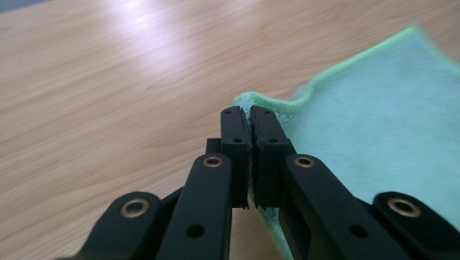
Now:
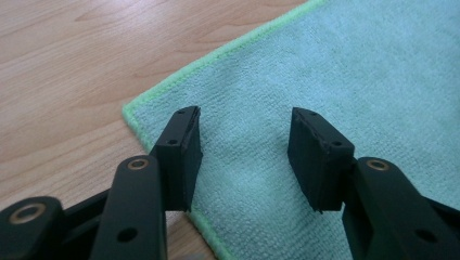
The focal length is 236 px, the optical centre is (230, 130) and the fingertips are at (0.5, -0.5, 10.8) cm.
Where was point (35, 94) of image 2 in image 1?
[120, 138]
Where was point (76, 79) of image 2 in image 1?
[147, 128]
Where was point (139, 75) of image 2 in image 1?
[188, 127]
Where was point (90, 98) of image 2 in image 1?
[156, 141]
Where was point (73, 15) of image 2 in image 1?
[145, 85]
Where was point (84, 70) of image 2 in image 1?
[152, 122]
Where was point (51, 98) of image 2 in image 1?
[131, 140]
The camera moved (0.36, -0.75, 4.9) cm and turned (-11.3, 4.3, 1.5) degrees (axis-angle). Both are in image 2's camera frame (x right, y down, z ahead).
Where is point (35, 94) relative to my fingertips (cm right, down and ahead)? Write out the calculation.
In image 1: (120, 138)
Lens distortion: small
Corrected for the turn = (120, 138) rotated by (11.3, -4.3, -1.5) degrees = (96, 94)
Parallax in x = 96 - 35 = 61 px
Pixels from centre = 96 - 230 = -134 px
Depth = (focal length * move right - pixels from centre * move ahead) / parallax = (236 * 0.36 - (-134) * 4.9) / 61 = (84.96 - (-656.6)) / 61 = 741.56 / 61 = 12.2 cm
Right of the camera = (x - centre x) * depth / focal length = (35 - 230) * 12.2 / 236 = -10.1 cm
Down from the camera = (y - centre y) * depth / focal length = (94 - 130) * 12.2 / 236 = -1.9 cm
From the fingertips = (right, down, depth) - fingertips = (-10.1, -1.9, 12.2) - (0.5, -0.5, 10.8) = (-10.6, -1.4, 1.4) cm
Between the fingers? no
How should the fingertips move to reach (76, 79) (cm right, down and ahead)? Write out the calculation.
In image 1: (147, 128)
Lens distortion: small
Corrected for the turn = (147, 128) rotated by (11.3, -4.3, -1.5) degrees = (124, 83)
Parallax in x = 124 - 76 = 48 px
Pixels from centre = 124 - 230 = -106 px
Depth = (focal length * move right - pixels from centre * move ahead) / parallax = (236 * 0.36 - (-106) * 4.9) / 48 = (84.96 - (-519.4)) / 48 = 604.36 / 48 = 12.6 cm
Right of the camera = (x - centre x) * depth / focal length = (76 - 230) * 12.6 / 236 = -8.2 cm
Down from the camera = (y - centre y) * depth / focal length = (79 - 130) * 12.6 / 236 = -2.7 cm
From the fingertips = (right, down, depth) - fingertips = (-8.2, -2.7, 12.6) - (0.5, -0.5, 10.8) = (-8.7, -2.2, 1.8) cm
Between the fingers? no
